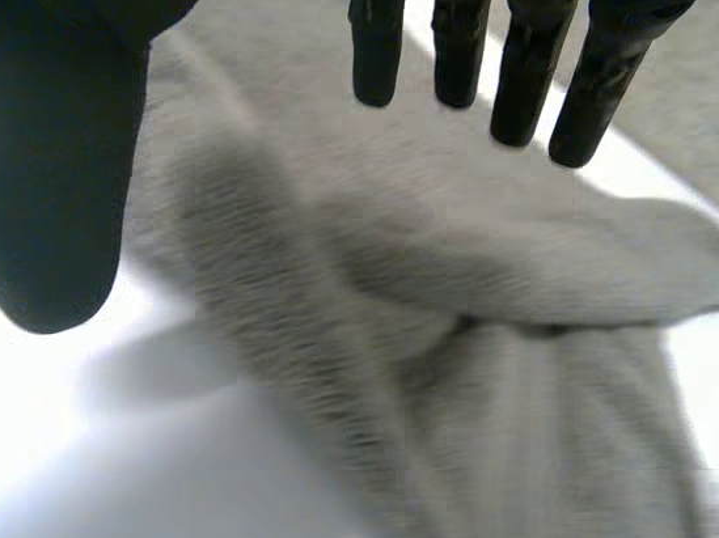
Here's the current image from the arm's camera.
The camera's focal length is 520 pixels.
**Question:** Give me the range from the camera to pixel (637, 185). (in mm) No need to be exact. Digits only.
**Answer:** 468

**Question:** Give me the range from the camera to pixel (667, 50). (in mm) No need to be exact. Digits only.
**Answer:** 543

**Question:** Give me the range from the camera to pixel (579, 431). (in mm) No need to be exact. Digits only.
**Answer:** 199

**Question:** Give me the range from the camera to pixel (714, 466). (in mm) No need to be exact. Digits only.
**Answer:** 224

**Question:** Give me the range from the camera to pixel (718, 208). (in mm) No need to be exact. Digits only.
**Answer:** 546

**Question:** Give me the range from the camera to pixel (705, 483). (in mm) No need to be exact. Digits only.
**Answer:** 210

